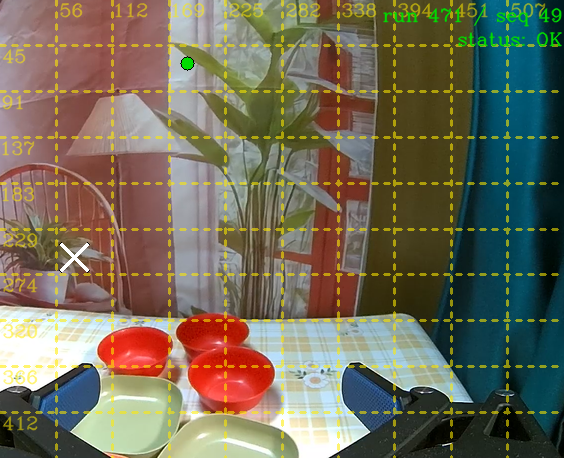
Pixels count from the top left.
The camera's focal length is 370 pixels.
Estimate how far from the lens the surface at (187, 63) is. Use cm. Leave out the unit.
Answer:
65.5
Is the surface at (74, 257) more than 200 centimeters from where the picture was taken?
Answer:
no
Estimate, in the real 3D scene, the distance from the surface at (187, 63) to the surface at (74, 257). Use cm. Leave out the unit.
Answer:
48.8
